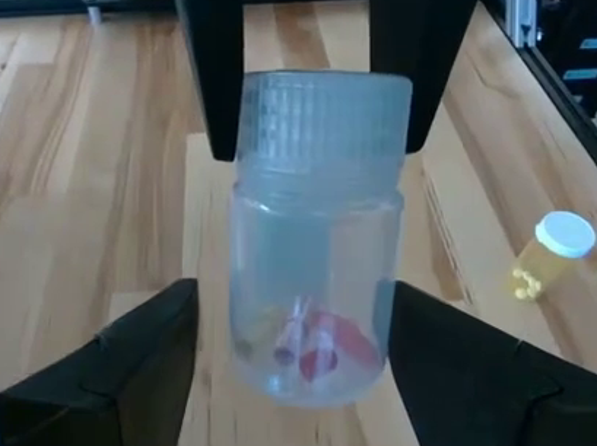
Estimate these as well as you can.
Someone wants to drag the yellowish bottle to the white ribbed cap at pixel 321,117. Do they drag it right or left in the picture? Left
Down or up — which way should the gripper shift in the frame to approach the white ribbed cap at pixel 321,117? Up
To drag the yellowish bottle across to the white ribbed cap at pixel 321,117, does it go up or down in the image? Up
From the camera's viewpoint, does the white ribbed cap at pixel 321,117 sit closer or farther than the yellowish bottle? Closer
